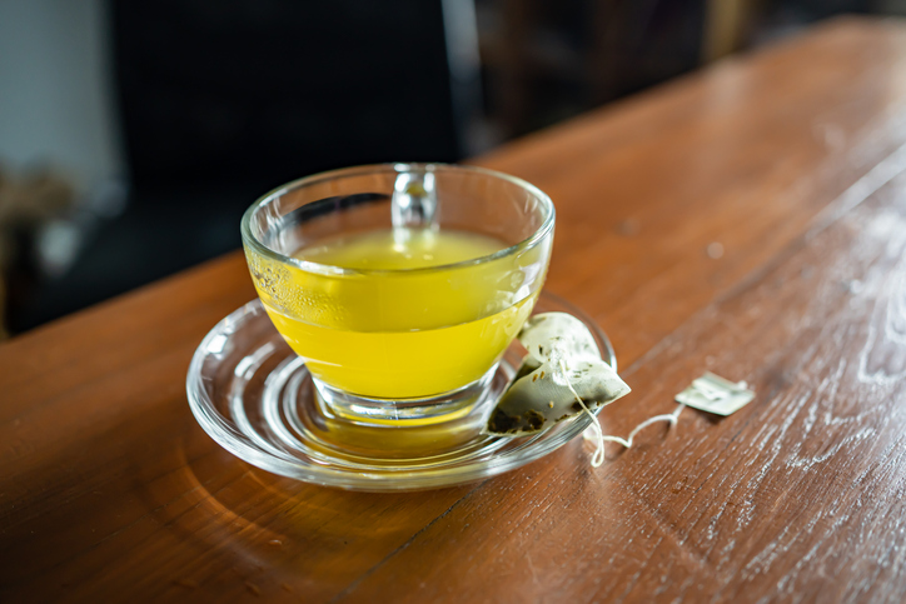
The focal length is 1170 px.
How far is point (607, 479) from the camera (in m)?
0.347
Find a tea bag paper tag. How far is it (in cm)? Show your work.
Pixel: (716, 395)
Edge pixels: (677, 394), (753, 397)
Apparent span = sqrt((753 - 677)^2 + (397 - 394)^2) = 76 px
True span: about 2.5 cm
Depth = focal length * true span / apparent span = 1170 * 2.5 / 76 = 38.5 cm
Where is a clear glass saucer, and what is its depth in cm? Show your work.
Pixel: (339, 445)
Edge pixels: (189, 397), (576, 434)
Apparent span = sqrt((576 - 189)^2 + (434 - 397)^2) = 389 px
True span: about 12.2 cm
Depth = focal length * true span / apparent span = 1170 * 12.2 / 389 = 36.7 cm
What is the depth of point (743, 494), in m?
0.337
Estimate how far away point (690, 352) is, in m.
0.414
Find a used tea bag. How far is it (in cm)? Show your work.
Pixel: (554, 378)
Edge pixels: (502, 435), (592, 337)
Apparent span = sqrt((592 - 502)^2 + (435 - 337)^2) = 133 px
True span: about 4.1 cm
Depth = focal length * true span / apparent span = 1170 * 4.1 / 133 = 36.1 cm
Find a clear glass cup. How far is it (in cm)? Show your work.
Pixel: (404, 307)
Edge pixels: (259, 294), (544, 274)
Apparent span = sqrt((544 - 259)^2 + (294 - 274)^2) = 286 px
True span: about 9.0 cm
Depth = focal length * true span / apparent span = 1170 * 9.0 / 286 = 36.8 cm
